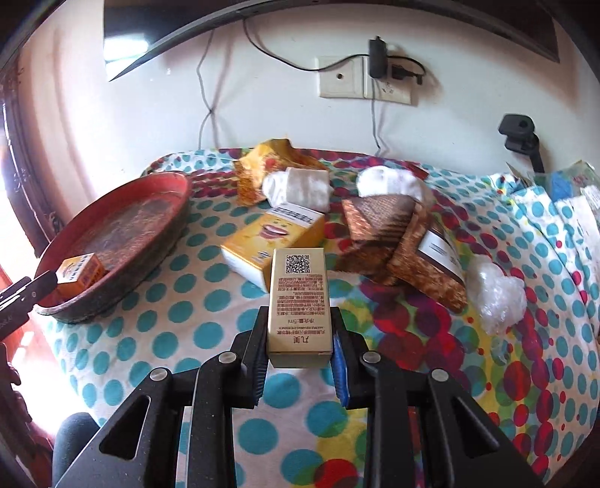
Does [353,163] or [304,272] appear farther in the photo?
[353,163]

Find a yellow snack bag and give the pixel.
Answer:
(262, 169)

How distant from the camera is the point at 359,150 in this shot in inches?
16.14

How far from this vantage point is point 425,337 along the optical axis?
0.142 m

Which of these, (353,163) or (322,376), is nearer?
(322,376)

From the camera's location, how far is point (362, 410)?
11.2cm

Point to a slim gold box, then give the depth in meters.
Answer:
(300, 300), 0.106 meters

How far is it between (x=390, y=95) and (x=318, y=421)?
17.94 inches

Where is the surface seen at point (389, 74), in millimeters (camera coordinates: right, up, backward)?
(154, 312, -285)

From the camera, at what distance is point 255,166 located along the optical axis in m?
0.302

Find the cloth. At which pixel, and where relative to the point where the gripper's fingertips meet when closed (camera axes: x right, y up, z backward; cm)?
[210,322], offset (-7.1, -1.6, -3.8)

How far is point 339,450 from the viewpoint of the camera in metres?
0.095

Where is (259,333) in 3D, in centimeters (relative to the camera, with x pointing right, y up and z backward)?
(-1.7, -3.3, -9.3)

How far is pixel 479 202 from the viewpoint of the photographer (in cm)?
26.9

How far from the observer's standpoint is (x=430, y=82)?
0.272m

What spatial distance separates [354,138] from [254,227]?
0.314 metres

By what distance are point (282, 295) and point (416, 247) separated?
92 mm

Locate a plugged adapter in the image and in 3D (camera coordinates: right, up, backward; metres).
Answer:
(377, 63), at (0.119, 0.294, -0.248)

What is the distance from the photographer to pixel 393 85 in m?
0.297

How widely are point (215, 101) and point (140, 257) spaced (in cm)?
41.4

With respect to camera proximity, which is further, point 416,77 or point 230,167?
point 230,167
